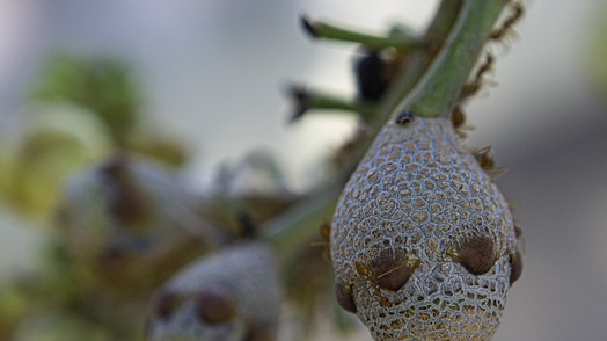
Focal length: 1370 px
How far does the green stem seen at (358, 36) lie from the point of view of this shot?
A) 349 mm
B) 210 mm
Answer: B
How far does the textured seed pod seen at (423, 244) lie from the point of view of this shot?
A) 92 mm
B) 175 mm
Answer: B
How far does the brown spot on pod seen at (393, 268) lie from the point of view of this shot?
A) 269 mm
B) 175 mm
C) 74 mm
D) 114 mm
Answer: B
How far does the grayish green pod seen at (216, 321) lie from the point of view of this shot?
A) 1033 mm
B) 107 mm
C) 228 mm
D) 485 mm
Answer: C
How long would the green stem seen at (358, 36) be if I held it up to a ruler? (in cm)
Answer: 1.8 cm
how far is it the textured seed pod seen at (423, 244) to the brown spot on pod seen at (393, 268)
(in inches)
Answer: 0.2 in
